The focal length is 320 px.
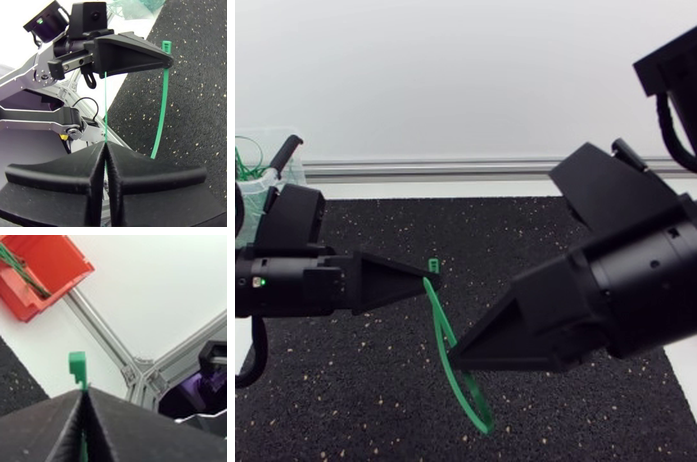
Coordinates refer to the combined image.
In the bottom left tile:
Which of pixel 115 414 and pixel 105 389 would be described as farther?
pixel 105 389

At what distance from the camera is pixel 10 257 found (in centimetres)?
51.5

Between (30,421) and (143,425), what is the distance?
0.024 metres

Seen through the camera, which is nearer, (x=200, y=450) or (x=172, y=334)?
(x=200, y=450)

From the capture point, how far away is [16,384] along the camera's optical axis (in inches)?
16.88

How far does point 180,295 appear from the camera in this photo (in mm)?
792

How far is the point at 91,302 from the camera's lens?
0.835 metres

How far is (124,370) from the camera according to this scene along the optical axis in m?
0.825

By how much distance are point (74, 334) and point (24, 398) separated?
1.029ft

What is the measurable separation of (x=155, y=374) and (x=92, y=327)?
200mm

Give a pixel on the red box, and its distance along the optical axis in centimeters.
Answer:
[40,269], 69.6 centimeters

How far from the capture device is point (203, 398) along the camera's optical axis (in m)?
1.395

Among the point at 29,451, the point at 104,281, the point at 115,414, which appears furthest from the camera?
the point at 104,281

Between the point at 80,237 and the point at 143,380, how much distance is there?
39.9 cm

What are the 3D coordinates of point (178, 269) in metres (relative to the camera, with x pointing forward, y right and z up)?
(0.775, 0.163, 0.193)

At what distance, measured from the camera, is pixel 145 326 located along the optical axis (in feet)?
2.728

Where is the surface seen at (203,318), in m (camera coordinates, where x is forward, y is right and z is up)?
(0.799, 0.231, 0.074)

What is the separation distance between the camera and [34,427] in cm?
6.3
